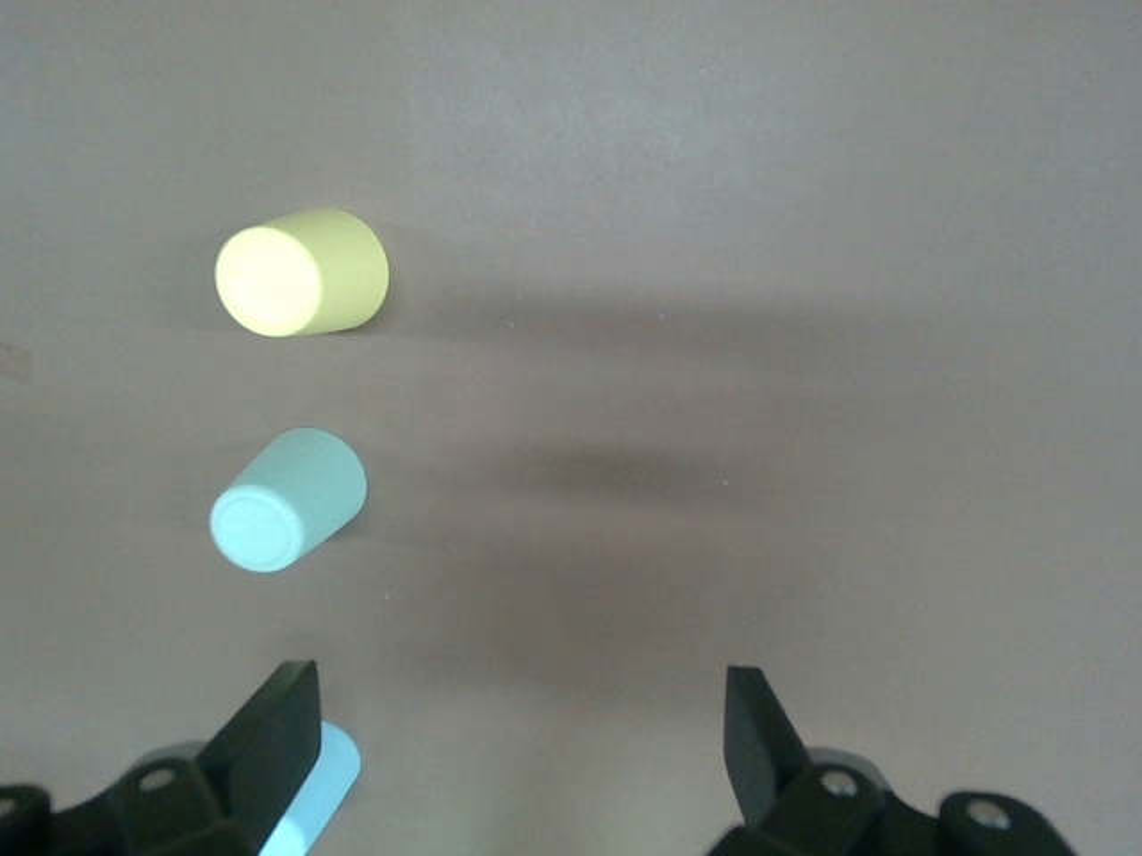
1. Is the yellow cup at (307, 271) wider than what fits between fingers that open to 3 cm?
yep
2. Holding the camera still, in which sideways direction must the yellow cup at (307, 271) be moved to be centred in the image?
right
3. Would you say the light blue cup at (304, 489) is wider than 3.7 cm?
yep
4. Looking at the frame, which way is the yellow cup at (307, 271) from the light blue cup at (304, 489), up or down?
up
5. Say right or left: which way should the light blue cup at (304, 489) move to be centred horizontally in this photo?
right
